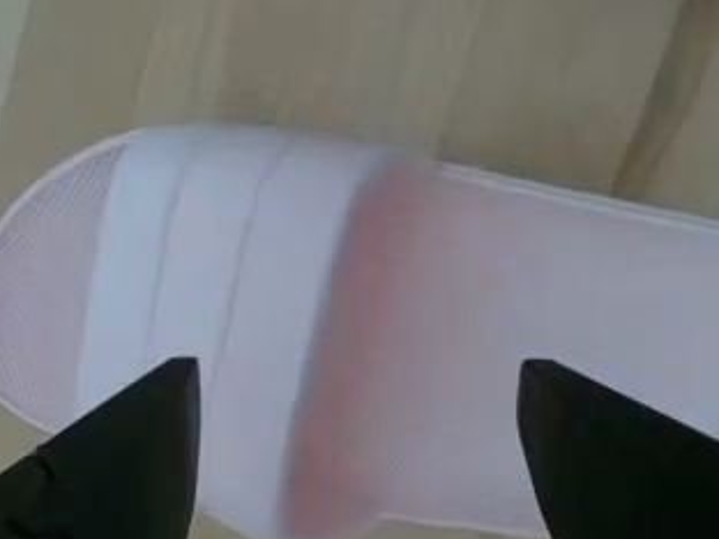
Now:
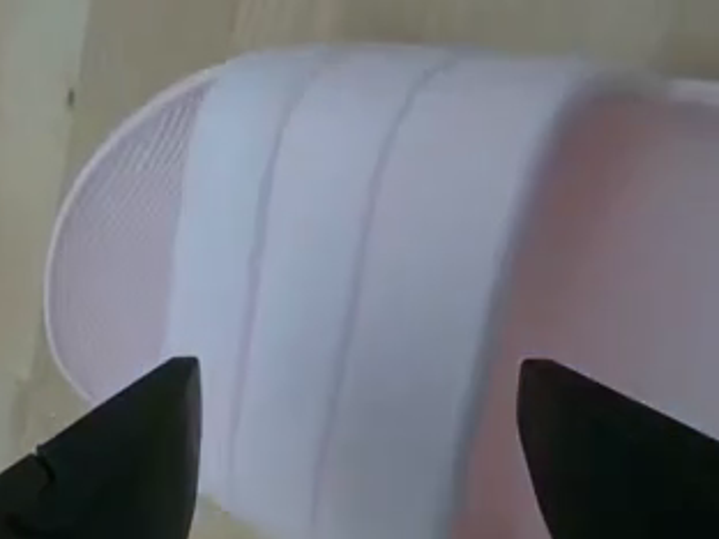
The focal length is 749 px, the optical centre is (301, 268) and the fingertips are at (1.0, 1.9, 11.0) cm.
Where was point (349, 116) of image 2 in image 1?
[227, 178]
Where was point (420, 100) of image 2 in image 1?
[278, 170]
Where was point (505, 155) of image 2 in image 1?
[331, 203]
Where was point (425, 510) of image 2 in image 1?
[279, 451]
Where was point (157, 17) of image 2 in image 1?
[71, 89]
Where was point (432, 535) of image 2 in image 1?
[284, 469]
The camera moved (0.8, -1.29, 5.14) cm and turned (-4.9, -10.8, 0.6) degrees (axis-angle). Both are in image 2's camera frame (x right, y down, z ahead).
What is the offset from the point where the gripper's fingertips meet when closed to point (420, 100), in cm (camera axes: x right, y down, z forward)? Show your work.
Match in image 1: (278, 170)
Lens distortion: small
With the camera's turn undone = (278, 170) rotated by (4.9, 10.8, -0.6) degrees = (420, 102)
Parallax in y = 102 - 100 = 2 px, too small to triangulate
Depth ~ 11.5 cm
Right of the camera = (x - centre x) * depth / focal length = (420 - 301) * 11.5 / 749 = 1.8 cm
Down from the camera = (y - centre y) * depth / focal length = (100 - 268) * 11.5 / 749 = -2.6 cm
From the fingertips = (right, down, depth) - fingertips = (1.8, -2.6, 11.5) - (1.0, 1.9, 11.0) = (0.8, -4.5, 0.5) cm
Is that point where the fingertips would close? no
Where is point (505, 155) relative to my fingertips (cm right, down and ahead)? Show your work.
Match in image 1: (331, 203)
Lens distortion: small
With the camera's turn undone = (331, 203) rotated by (4.9, 10.8, -0.6) degrees = (475, 134)
Parallax in x = 475 - 505 = -30 px
Pixels from centre = 475 - 301 = 174 px
Depth = (focal length * move right - pixels from centre * move ahead) / parallax = (749 * 0.8 - 174 * 5.14) / (-30) = (599.2 - 894.36) / (-30) = -295.16 / (-30) = 9.8 cm
Right of the camera = (x - centre x) * depth / focal length = (505 - 301) * 9.8 / 749 = 2.7 cm
Down from the camera = (y - centre y) * depth / focal length = (155 - 268) * 9.8 / 749 = -1.5 cm
From the fingertips = (right, down, depth) - fingertips = (2.7, -1.5, 9.8) - (1.0, 1.9, 11.0) = (1.7, -3.4, -1.2) cm
Is that point where the fingertips would close? no
